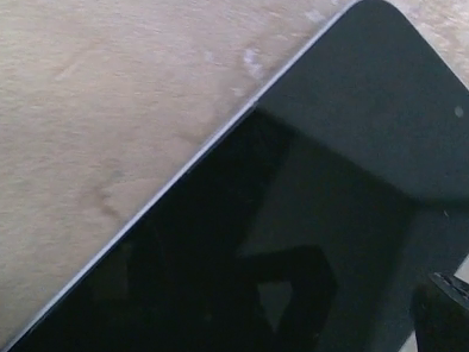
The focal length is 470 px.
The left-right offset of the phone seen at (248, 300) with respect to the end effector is 1.1 cm to the right.
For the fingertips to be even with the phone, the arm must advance 1.0 cm.
